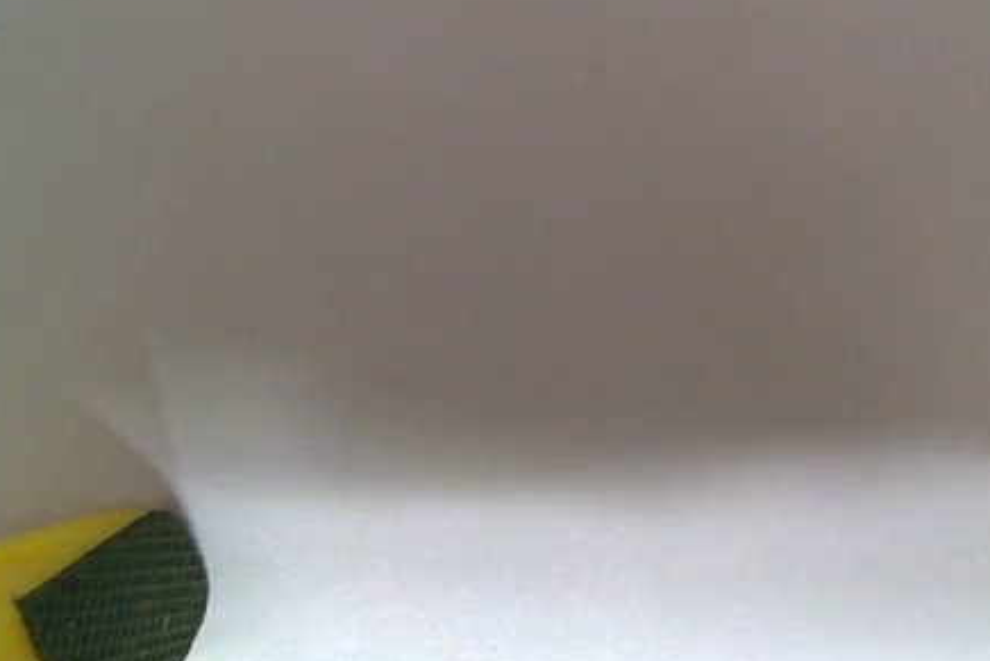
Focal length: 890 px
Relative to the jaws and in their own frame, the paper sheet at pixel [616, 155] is 0.00m right, 0.04m up and 0.01m forward.
